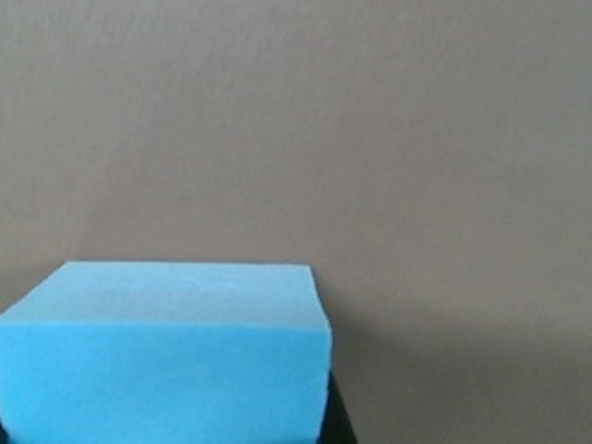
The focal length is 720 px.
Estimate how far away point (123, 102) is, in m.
0.185
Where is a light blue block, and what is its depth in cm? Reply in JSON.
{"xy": [160, 387], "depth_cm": 12.7}
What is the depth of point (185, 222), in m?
0.184
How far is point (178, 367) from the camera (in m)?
0.126
